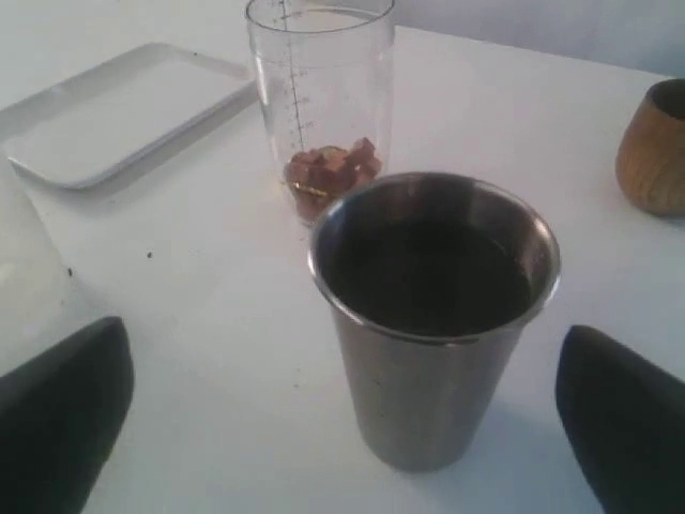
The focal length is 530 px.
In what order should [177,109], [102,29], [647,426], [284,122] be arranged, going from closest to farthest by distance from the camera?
[647,426]
[284,122]
[177,109]
[102,29]

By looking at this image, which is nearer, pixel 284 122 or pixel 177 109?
pixel 284 122

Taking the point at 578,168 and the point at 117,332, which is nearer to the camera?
the point at 117,332

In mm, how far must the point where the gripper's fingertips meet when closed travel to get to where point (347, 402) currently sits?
174

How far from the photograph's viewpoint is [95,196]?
1.457 ft

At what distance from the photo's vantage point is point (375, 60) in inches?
11.99

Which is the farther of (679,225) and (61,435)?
(679,225)

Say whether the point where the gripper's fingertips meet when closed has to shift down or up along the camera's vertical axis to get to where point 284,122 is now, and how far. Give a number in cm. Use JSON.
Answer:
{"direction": "up", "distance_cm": 10.2}

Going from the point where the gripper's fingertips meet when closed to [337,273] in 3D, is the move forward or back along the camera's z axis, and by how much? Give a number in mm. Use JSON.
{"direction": "forward", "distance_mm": 100}

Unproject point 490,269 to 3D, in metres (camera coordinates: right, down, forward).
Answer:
(0.063, 0.015, 0.222)

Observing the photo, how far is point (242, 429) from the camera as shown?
10.91 inches

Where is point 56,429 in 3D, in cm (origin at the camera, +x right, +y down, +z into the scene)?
(-4.9, 3.4, 9.2)

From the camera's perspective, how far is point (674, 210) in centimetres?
36.3

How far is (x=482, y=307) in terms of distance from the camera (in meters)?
0.218

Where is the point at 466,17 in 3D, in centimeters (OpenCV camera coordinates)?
(15.3, -26.3, 65.0)

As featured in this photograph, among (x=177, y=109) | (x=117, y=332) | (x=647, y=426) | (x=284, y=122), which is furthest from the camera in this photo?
(x=177, y=109)

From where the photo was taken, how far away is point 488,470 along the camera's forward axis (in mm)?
252

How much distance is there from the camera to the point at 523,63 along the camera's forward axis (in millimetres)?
587

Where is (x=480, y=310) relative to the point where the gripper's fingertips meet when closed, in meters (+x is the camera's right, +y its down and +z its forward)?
(0.056, -0.002, 0.098)

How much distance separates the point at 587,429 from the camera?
0.356 ft

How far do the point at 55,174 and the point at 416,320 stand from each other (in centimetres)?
38.3

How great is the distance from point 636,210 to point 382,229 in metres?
0.247

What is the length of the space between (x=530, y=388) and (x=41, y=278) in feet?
0.991

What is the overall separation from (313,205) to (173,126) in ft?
0.713

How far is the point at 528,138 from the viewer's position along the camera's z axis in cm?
46.9

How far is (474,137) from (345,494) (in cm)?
33.0

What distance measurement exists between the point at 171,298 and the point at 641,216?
332 mm
